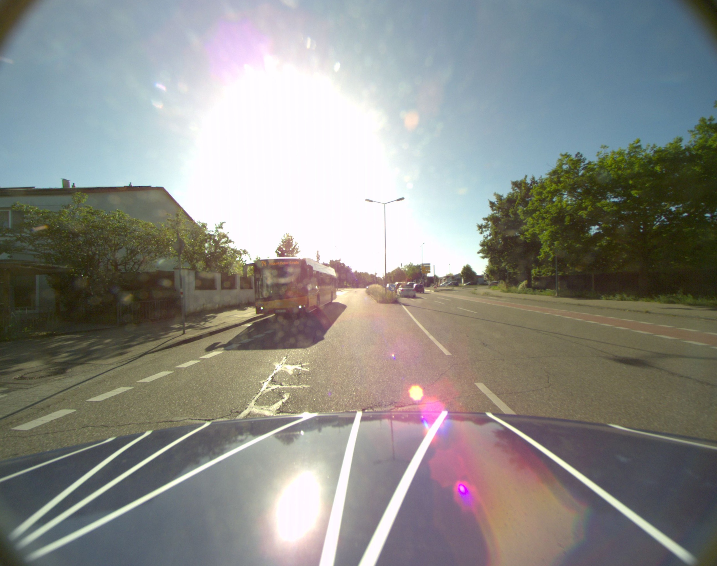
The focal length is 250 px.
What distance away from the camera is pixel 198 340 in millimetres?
7922

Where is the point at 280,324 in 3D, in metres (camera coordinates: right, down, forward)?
(-3.58, 1.73, 11.28)

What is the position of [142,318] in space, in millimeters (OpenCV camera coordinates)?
(-9319, 1403, 10783)

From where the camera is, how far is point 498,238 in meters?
28.6

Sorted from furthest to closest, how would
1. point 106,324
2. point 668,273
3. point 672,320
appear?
point 668,273, point 672,320, point 106,324

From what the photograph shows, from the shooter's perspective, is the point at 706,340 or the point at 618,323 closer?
the point at 706,340

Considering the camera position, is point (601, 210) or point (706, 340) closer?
point (706, 340)

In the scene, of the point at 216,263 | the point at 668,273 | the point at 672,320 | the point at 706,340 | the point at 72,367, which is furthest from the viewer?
the point at 668,273

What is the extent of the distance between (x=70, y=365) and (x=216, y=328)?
4.36m

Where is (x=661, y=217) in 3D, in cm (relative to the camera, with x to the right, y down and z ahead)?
(1954, -445, 1631)

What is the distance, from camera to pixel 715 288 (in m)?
14.6

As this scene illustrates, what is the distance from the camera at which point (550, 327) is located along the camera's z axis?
355 inches

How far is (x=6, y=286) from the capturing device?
291 inches

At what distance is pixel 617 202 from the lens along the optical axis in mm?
16034

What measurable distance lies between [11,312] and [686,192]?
2801cm

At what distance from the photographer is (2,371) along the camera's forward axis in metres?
5.19

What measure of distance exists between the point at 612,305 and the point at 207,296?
2376 cm

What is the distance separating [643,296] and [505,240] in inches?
492

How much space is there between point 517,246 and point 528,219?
404 centimetres

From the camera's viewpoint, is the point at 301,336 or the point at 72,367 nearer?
the point at 72,367

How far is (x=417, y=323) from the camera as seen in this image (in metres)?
10.0

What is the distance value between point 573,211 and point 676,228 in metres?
5.61

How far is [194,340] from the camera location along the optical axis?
7899mm
